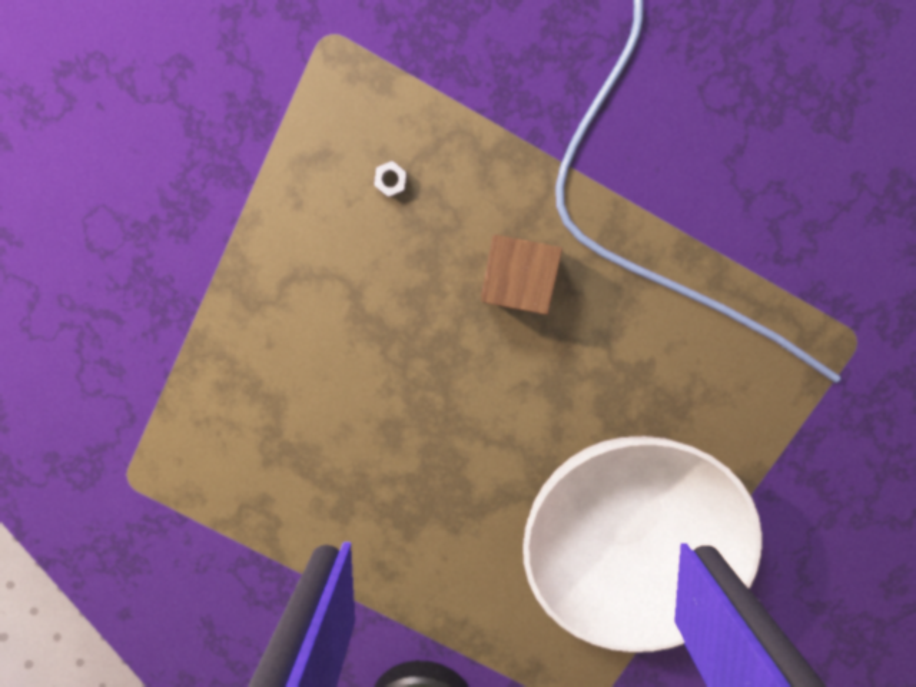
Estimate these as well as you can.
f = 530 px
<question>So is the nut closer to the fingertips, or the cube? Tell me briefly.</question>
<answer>Should be the cube.</answer>
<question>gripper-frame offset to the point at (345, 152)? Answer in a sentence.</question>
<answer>Head 9.3 centimeters left, 13.0 centimeters up and 27.8 centimeters forward.</answer>
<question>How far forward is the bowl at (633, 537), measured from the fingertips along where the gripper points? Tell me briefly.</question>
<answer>Approx. 26.9 centimeters.</answer>
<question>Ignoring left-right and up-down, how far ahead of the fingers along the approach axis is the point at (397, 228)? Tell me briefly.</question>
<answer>Roughly 27.7 centimeters.</answer>
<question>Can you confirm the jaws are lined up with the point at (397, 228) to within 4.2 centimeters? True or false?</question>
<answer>False</answer>
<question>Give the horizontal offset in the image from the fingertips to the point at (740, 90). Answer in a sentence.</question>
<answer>My estimate is 16.8 centimeters right.</answer>
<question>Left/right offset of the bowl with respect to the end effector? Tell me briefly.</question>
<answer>Maybe 11.8 centimeters right.</answer>
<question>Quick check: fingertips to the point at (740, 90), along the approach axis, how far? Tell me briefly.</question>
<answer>Roughly 27.3 centimeters ahead of the tips.</answer>
